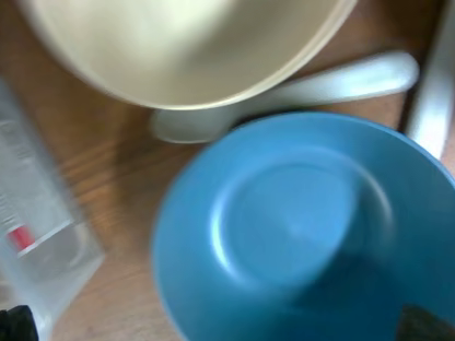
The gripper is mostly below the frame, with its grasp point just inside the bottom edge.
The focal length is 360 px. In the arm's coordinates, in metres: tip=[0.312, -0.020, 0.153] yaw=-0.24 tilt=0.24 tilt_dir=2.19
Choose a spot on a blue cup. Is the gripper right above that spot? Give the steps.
Blue cup: at (315, 230)
Spot straight below the gripper: (250, 185)
Offset right in the picture: about 0.047 m
Offset up in the picture: about -0.031 m
Picture right, in the arm's axes = (cos(yaw), sin(yaw)) = (cos(-0.24), sin(-0.24)) = (0.971, -0.238)
Picture up, in the arm's axes = (-sin(yaw), cos(yaw)) = (0.238, 0.971)
Move = offset right * picture right + offset up * picture up = 0.047 * (0.971, -0.238) + (-0.031) * (0.238, 0.971) = (0.038, -0.041) m
Target = tip + move = (0.312, -0.020) + (0.038, -0.041) = (0.350, -0.061) m
Length of the move = sqrt(0.038^2 + (-0.041)^2) = 0.056 m
Lined up (within 0.02 m)? 0.056 >= 0.02, so no
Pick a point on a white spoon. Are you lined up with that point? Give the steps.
White spoon: at (381, 75)
Spot straight below the gripper: (250, 185)
Offset right in the picture: about 0.075 m
Offset up in the picture: about 0.072 m
Picture right, in the arm's axes = (cos(yaw), sin(yaw)) = (cos(-0.24), sin(-0.24)) = (0.971, -0.238)
Picture up, in the arm's axes = (-sin(yaw), cos(yaw)) = (0.238, 0.971)
Move = offset right * picture right + offset up * picture up = 0.075 * (0.971, -0.238) + 0.072 * (0.238, 0.971) = (0.090, 0.052) m
Target = tip + move = (0.312, -0.020) + (0.090, 0.052) = (0.402, 0.032) m
Length of the move = sqrt(0.090^2 + 0.052^2) = 0.104 m
Lined up (within 0.02 m)? 0.104 >= 0.02, so no
